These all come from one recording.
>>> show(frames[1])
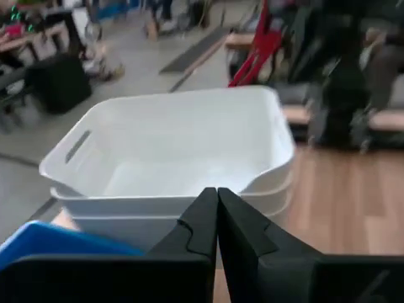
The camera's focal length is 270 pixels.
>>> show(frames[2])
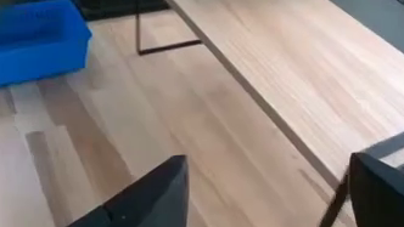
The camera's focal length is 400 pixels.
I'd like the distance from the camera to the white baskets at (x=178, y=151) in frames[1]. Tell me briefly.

Around 0.327 metres.

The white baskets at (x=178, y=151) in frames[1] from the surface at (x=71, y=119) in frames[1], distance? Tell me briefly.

Roughly 2.981 metres.

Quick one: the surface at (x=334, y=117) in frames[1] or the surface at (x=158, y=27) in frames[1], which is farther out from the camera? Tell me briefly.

My answer is the surface at (x=158, y=27) in frames[1].

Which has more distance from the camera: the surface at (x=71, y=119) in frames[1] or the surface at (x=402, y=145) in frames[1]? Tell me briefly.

That would be the surface at (x=71, y=119) in frames[1].

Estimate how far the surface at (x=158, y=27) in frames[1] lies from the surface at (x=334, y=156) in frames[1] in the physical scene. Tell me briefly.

Somewhere around 5.543 metres.

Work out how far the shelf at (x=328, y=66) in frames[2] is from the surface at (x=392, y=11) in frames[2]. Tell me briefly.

Roughly 2.865 metres.

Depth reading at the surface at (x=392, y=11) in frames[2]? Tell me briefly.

Its depth is about 2.827 metres.

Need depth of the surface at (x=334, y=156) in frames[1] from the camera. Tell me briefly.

0.605 metres.

